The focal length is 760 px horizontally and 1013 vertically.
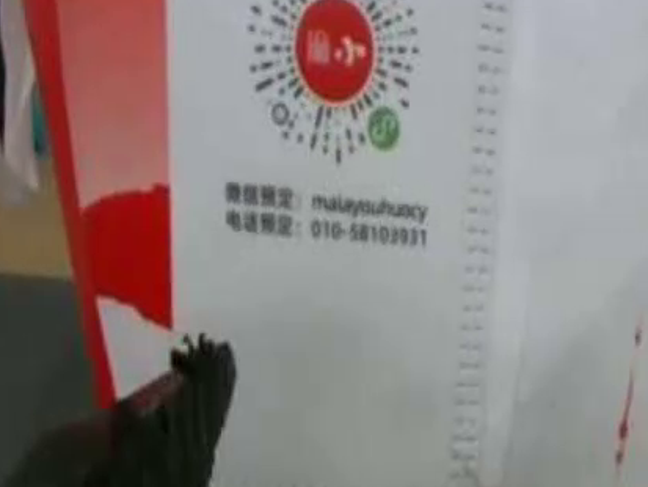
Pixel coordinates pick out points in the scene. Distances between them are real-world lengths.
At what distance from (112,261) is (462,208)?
10.7cm

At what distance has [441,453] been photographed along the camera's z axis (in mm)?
233

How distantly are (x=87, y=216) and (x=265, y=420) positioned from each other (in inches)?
2.83

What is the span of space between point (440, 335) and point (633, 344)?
6.1 cm

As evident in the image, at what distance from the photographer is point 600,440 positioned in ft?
0.752

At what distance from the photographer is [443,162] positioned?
0.221 metres

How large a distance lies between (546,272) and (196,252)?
102mm

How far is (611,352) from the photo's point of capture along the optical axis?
0.225 metres

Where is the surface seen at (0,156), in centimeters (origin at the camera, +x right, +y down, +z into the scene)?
(-12.6, -2.4, 34.4)

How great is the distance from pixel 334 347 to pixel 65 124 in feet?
0.308

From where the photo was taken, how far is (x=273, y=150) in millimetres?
225

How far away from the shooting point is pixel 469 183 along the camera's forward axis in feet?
0.726

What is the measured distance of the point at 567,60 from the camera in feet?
0.697

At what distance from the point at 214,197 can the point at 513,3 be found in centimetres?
9.3

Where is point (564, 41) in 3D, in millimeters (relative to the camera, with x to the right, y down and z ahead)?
(67, -43, 211)

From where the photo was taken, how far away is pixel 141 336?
0.807ft

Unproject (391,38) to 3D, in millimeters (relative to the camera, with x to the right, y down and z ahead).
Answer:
(20, -42, 217)

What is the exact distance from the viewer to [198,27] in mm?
221
